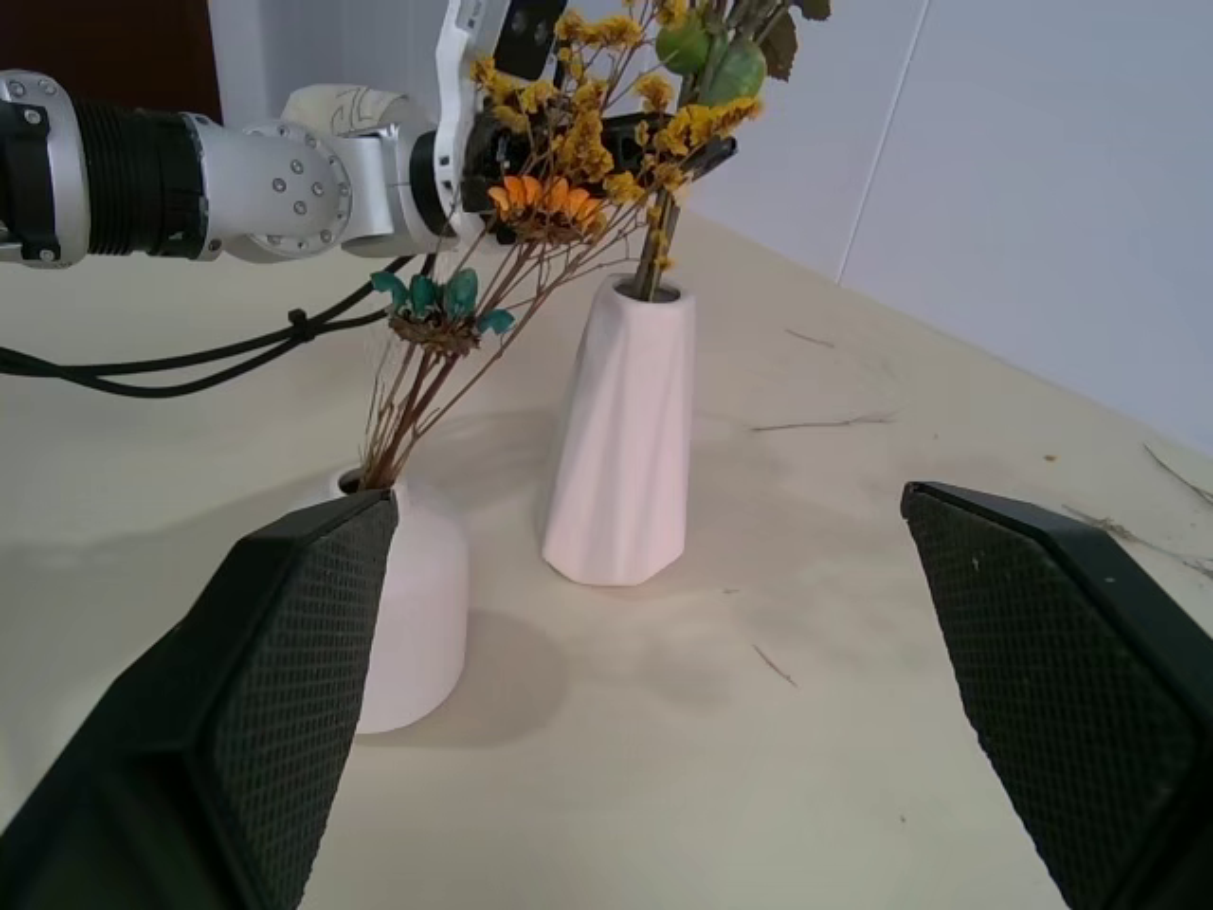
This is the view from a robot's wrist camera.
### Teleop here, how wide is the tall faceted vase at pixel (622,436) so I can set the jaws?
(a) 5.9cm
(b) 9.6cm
(a) 5.9cm

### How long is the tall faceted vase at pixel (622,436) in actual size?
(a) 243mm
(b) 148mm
(b) 148mm

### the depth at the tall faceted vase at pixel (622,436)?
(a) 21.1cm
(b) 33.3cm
(b) 33.3cm

